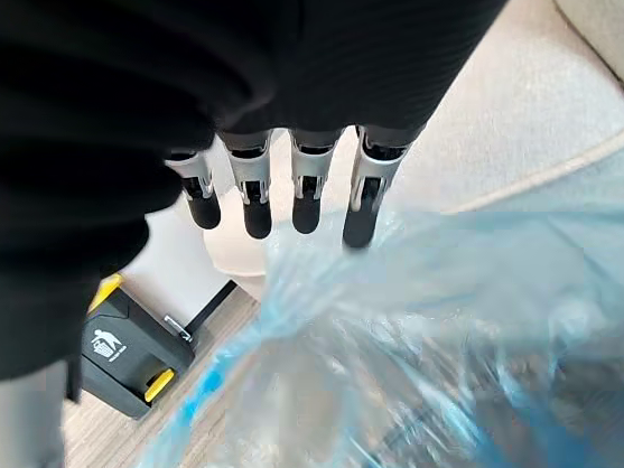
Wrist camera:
* **camera depth of the spot at pixel (x=143, y=242):** 72 millimetres.
* **estimated 3D distance, the spot at pixel (x=382, y=180) to the spot at pixel (x=78, y=295):** 94 millimetres.
* **est. distance the spot at pixel (x=541, y=427) to the spot at pixel (x=2, y=344):** 145 millimetres.
* **lens-to-spot at pixel (x=382, y=180) distance:** 118 millimetres.
* **measured depth of the spot at pixel (x=474, y=466):** 112 millimetres.
* **nearest pick (the spot at pixel (x=78, y=295), the spot at pixel (x=541, y=427)):** The spot at pixel (x=78, y=295).
